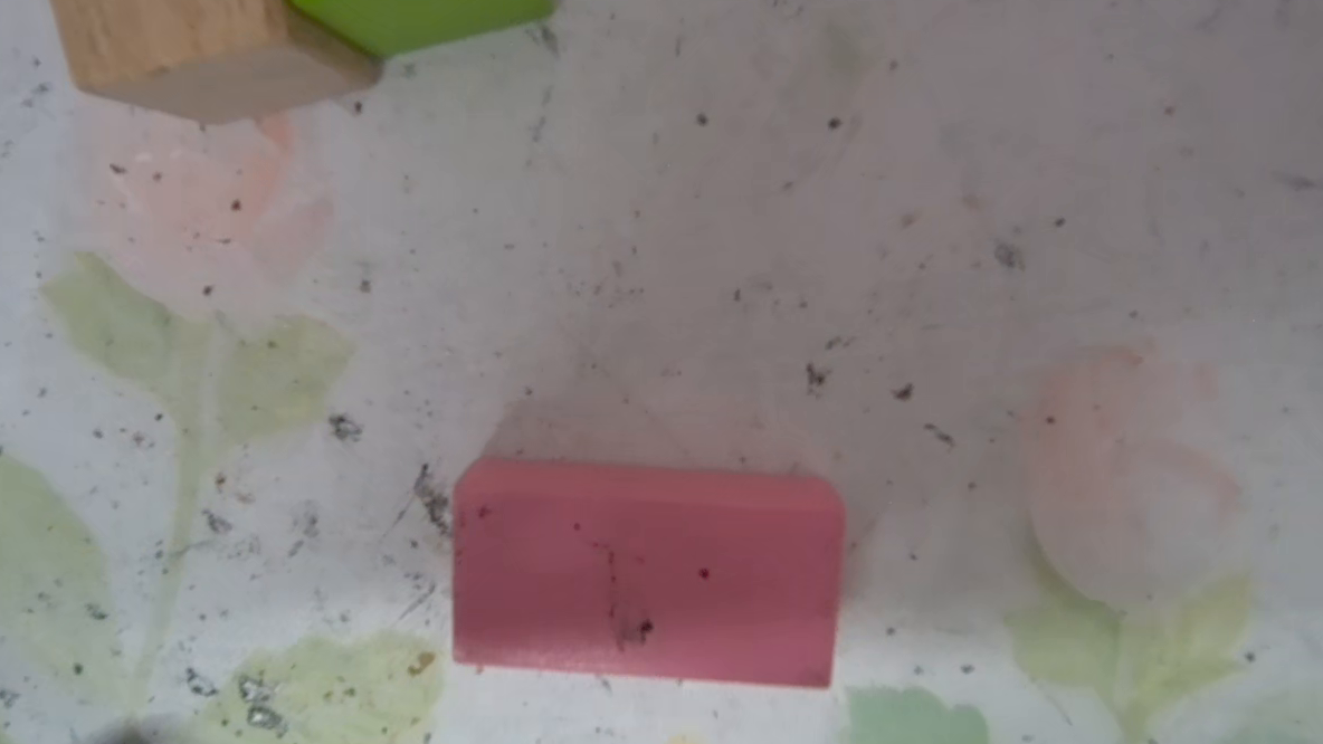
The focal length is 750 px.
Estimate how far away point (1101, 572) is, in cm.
12.6
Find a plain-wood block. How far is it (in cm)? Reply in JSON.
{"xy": [188, 35], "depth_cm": 9.1}
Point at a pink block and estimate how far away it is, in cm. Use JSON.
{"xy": [619, 570], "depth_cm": 11.6}
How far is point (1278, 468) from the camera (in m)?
0.121
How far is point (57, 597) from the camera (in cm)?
13.9
